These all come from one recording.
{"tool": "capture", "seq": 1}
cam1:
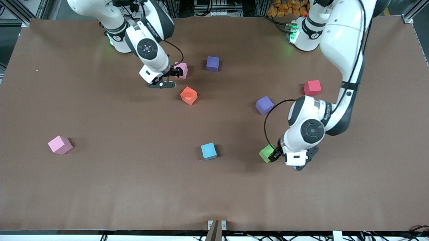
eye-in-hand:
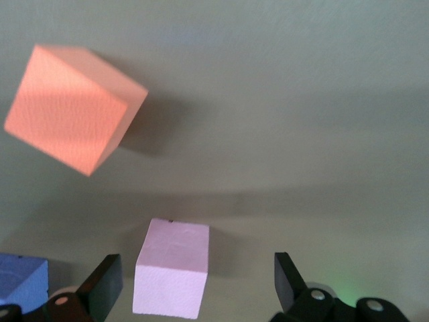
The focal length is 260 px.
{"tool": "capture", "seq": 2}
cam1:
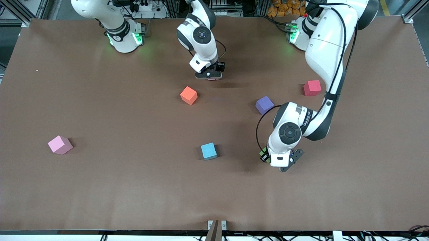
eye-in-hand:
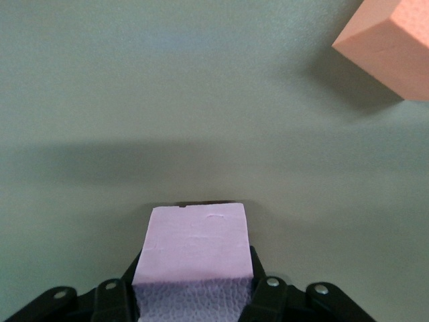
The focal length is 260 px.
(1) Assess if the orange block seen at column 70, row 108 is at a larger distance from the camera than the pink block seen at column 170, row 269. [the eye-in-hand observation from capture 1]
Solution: no
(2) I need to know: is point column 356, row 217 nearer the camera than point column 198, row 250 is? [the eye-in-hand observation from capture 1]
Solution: no
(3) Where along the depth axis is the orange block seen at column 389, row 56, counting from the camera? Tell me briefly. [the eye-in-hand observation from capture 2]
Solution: 12.2 cm from the camera.
